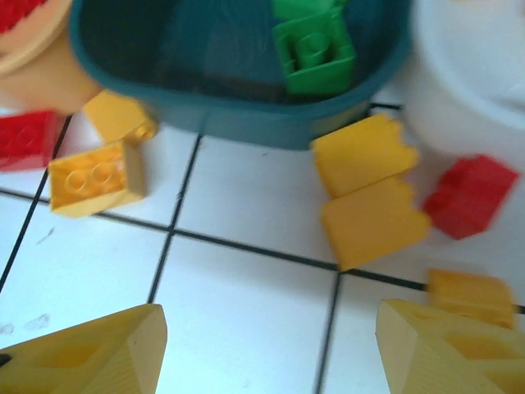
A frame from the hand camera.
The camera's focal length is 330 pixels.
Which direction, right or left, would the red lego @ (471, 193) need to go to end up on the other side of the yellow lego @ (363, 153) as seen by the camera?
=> left
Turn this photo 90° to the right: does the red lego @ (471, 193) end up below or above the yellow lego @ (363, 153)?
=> below
